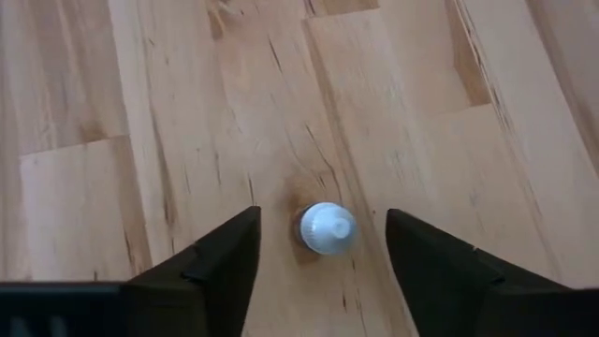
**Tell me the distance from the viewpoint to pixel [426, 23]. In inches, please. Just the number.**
6.3

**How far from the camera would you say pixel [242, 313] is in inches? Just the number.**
3.4

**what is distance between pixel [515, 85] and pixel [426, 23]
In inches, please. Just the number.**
2.3

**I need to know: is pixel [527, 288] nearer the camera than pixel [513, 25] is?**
yep

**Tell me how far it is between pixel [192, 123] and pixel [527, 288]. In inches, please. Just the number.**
5.1

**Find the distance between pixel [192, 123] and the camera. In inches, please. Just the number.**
5.4

